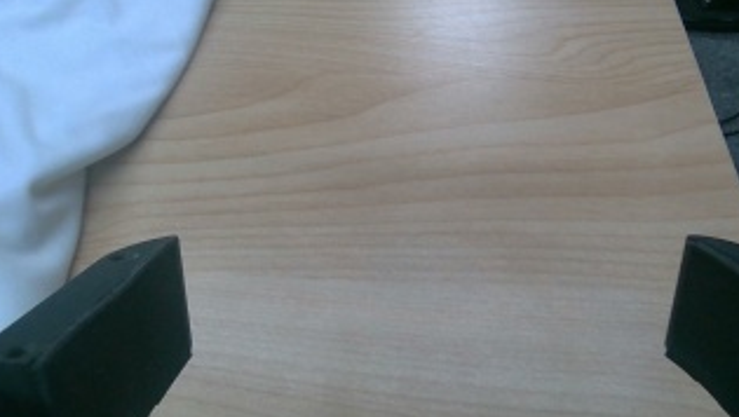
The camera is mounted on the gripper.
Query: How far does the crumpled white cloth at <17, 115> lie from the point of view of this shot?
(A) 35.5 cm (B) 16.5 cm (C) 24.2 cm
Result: (B) 16.5 cm
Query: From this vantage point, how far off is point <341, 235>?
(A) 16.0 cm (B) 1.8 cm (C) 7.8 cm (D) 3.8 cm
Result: (A) 16.0 cm
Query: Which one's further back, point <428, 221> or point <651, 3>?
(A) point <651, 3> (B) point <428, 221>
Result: (A) point <651, 3>
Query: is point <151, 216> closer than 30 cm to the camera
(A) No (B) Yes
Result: (B) Yes
